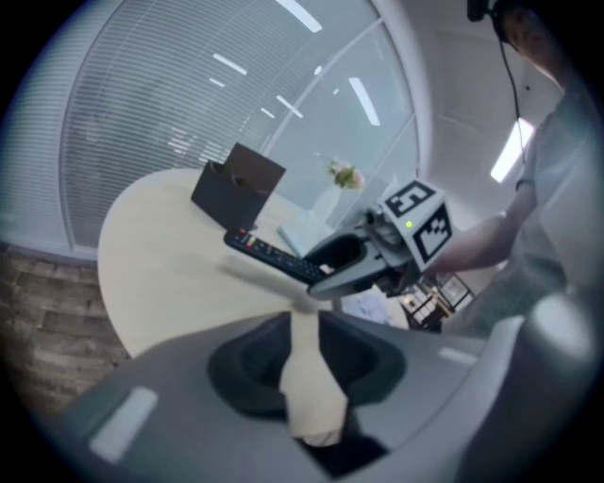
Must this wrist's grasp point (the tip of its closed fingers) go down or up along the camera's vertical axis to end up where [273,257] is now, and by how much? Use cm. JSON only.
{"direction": "up", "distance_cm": 3.5}

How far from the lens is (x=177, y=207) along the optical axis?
0.23 meters

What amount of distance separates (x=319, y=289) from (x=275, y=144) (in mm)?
823

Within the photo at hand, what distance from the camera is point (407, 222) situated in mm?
120

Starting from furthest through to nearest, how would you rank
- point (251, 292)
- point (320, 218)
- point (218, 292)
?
1. point (320, 218)
2. point (251, 292)
3. point (218, 292)

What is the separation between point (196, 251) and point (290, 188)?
85.4cm

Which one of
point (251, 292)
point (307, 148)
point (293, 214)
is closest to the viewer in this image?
point (251, 292)

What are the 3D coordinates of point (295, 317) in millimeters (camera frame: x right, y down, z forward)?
(-11, 112, 195)

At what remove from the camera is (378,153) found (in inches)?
46.76

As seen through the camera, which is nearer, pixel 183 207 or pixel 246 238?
pixel 246 238

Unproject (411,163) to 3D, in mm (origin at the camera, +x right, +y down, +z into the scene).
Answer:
(1605, -1172, 1673)

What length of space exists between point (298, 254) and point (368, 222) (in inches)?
7.97

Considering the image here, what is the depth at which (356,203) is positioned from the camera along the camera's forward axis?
1.53 m

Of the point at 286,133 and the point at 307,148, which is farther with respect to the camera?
the point at 307,148

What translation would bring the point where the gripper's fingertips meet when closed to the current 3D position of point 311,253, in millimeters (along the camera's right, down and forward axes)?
(4, -36, 103)

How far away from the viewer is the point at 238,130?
0.56m

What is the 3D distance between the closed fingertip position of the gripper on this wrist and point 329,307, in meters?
0.17

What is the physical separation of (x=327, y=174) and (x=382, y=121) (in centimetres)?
75.6

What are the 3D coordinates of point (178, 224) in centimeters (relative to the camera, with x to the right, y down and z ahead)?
(-21.9, -3.1, 20.2)

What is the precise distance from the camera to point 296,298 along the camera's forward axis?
22.9 cm

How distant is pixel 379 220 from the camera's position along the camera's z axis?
0.17m

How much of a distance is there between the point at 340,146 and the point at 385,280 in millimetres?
1075

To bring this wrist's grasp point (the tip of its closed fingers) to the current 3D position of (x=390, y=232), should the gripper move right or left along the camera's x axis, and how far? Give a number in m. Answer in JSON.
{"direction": "right", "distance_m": 0.092}

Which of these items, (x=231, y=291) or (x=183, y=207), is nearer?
(x=231, y=291)

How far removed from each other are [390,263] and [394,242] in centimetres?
2.4

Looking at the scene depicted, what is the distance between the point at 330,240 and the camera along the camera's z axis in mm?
212

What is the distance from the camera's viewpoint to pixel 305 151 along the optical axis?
81.8cm
